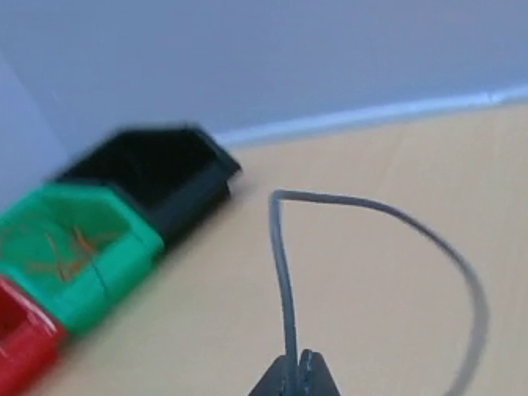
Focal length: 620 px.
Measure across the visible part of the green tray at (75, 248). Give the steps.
True span ≈ 11.8 cm
Edges: (21, 289), (115, 196)
Span in pixels = √((115 − 21)² + (289 − 196)²) = 132 px
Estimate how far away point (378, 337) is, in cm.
41.7
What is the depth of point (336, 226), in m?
0.541
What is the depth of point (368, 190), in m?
0.569
